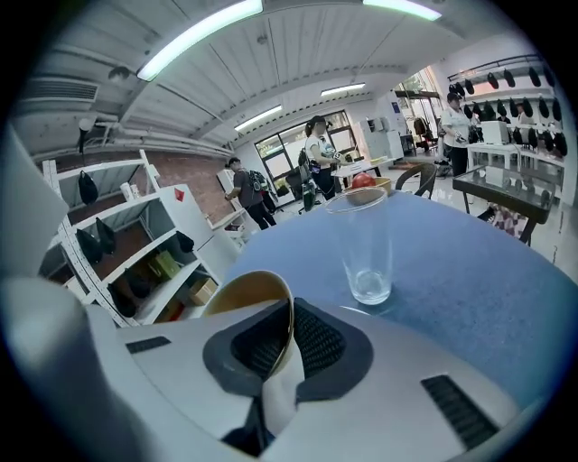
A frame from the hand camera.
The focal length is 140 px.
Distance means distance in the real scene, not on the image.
The spot at pixel 199,139 and the spot at pixel 293,122 are 3.1 metres apart.
Between the spot at pixel 290,180 and the spot at pixel 284,263, the one that comes first in depth is the spot at pixel 284,263.
The vector from the spot at pixel 275,146 to the spot at pixel 284,263 has a length of 5.1 metres.
Relative to the camera, the spot at pixel 418,241 sits at a depth of 0.2 metres.
The range from the camera to the spot at pixel 293,122 is 4.0 metres.
